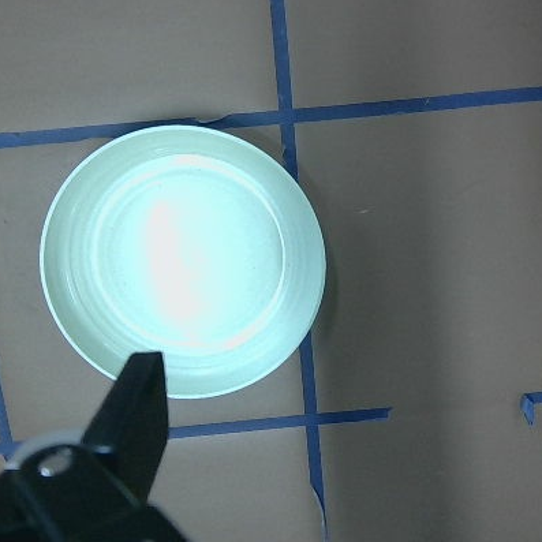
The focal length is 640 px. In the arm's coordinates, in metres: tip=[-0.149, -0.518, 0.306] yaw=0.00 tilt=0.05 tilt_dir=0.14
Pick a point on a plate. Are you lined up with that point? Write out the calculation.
Plate: pixel (182, 240)
Spot straight below the gripper: (313, 181)
Gap right in the picture: about -0.096 m
Gap up in the picture: about -0.040 m
Picture right, in the arm's axes = (cos(yaw), sin(yaw)) = (cos(0.00), sin(0.00)) = (1.000, 0.000)
Picture up, in the arm's axes = (-sin(yaw), cos(yaw)) = (0.000, 1.000)
Move = gap right * picture right + gap up * picture up = -0.096 * (1.000, 0.000) + (-0.040) * (0.000, 1.000) = (-0.096, -0.040) m
Target = tip + move = (-0.149, -0.518) + (-0.096, -0.040) = (-0.245, -0.558) m
Length of the move = sqrt((-0.096)^2 + (-0.040)^2) = 0.104 m
Lined up (within 0.02 m)? 0.104 >= 0.02, so no
